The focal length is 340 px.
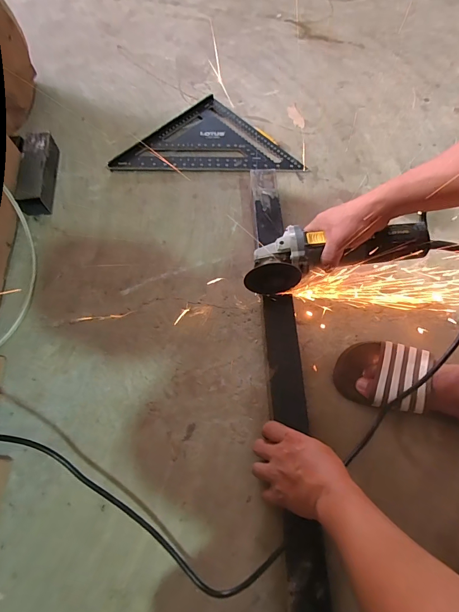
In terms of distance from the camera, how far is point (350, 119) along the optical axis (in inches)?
30.73

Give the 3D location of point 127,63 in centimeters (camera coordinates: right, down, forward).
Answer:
(-26.9, -63.9, 88.8)

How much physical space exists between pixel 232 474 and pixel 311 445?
0.453 ft

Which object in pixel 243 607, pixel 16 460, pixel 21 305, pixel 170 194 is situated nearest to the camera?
pixel 243 607

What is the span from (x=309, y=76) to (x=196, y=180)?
437mm

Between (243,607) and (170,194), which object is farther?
(170,194)

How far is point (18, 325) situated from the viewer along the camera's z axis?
1.978 ft

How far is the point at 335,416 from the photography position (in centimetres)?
52.2

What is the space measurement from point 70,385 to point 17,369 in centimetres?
9.8

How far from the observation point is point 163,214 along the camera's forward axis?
27.35 inches

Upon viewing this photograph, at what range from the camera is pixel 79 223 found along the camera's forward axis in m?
0.68

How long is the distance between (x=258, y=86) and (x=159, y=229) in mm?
474

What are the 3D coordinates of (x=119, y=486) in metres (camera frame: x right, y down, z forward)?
(-0.162, 0.264, 0.493)

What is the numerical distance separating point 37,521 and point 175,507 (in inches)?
7.74

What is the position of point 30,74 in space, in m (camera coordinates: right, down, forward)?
(-0.471, -0.548, 0.796)

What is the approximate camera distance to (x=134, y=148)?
725 millimetres

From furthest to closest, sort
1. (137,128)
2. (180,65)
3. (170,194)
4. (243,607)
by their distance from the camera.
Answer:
(180,65) → (137,128) → (170,194) → (243,607)

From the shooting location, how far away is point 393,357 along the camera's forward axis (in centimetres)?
54.1

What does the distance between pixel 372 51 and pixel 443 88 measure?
0.720 ft

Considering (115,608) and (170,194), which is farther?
(170,194)

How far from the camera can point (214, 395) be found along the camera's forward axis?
0.55 metres

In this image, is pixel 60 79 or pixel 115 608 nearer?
pixel 115 608

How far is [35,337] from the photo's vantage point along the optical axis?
58.5 cm
